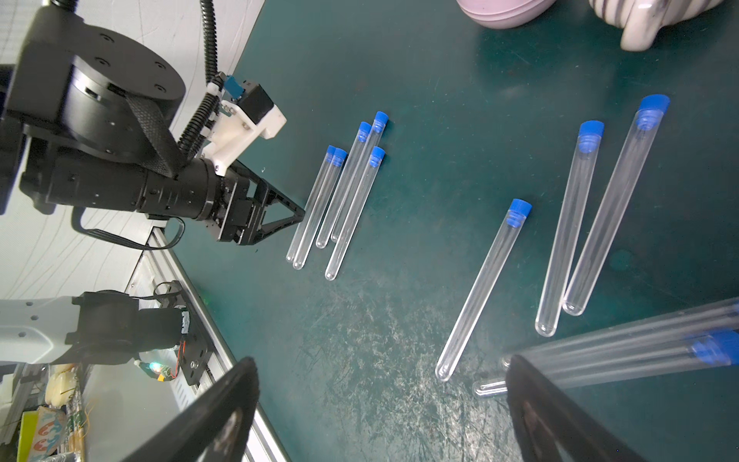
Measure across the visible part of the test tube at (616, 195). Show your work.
Real size ≈ 17.0 cm
Edge pixels: (568, 313), (658, 94)
Size in the image = √((658 − 568)² + (313 − 94)²) = 237 px
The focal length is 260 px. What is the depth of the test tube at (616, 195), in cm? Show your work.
Depth = focal length × real size / size in the image = 260 × 17.0 / 237 = 18.6 cm
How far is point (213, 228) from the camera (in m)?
0.266
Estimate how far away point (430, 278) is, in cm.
26.0
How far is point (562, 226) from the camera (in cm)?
21.4
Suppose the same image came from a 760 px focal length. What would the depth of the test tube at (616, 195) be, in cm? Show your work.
Depth = focal length × real size / size in the image = 760 × 17.0 / 237 = 54.5 cm
